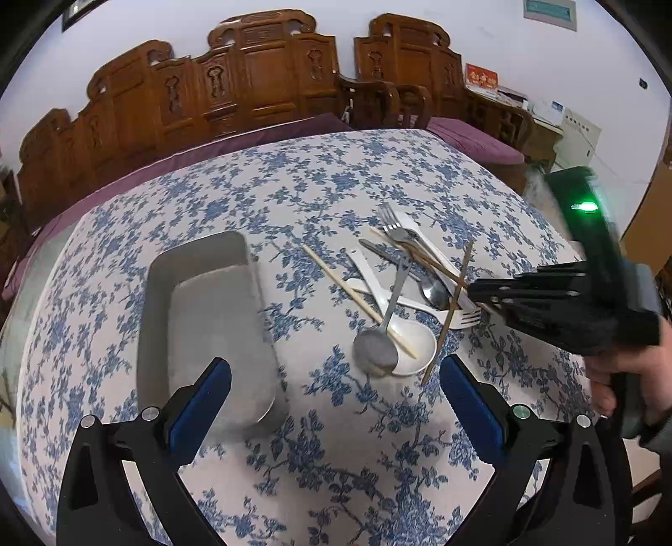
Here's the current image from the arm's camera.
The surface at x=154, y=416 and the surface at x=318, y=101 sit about 1348 millimetres from each other.
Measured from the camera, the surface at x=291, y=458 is 174 millimetres away.
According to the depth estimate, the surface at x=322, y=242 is 331 millimetres from the camera.
